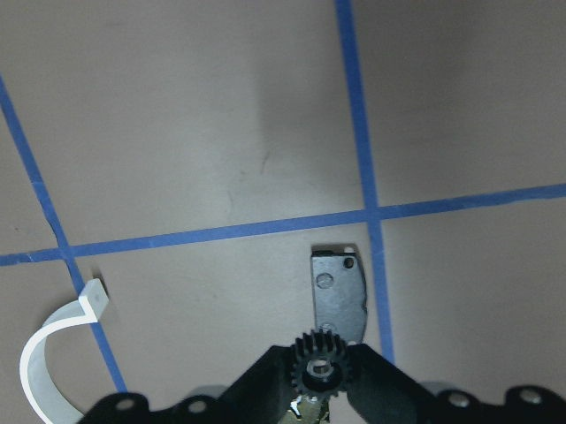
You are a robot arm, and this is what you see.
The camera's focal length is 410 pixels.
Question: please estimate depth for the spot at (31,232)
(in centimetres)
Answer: 31.9

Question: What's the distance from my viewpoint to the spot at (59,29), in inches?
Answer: 10.3

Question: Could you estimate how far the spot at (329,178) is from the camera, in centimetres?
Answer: 29.1

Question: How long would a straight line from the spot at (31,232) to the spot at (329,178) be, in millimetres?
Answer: 234

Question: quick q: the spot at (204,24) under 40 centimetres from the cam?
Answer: yes

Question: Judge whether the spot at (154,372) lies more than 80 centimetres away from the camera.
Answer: no

